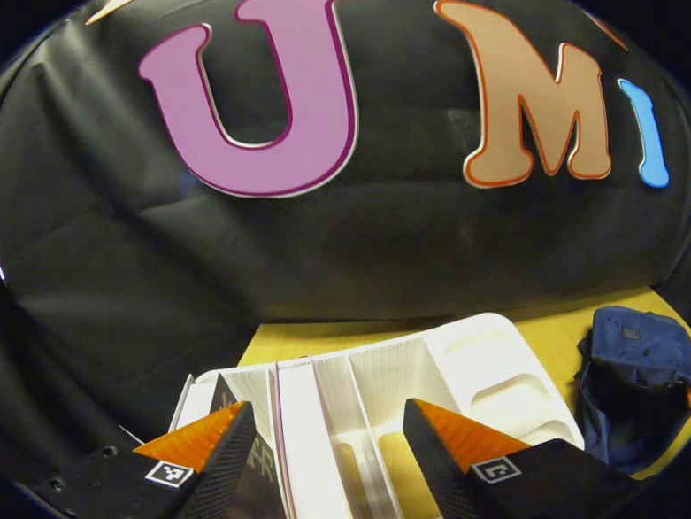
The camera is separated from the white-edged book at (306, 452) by 12.5 centimeters.
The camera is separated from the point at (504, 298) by 46.6 centimeters.
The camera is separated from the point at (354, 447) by 29.7 centimeters.
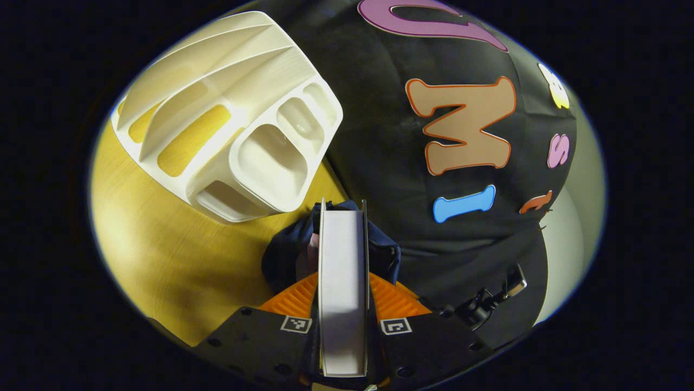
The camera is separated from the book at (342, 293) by 9.8 centimeters.
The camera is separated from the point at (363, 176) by 57.6 centimeters.
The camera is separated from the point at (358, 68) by 28.6 centimeters.
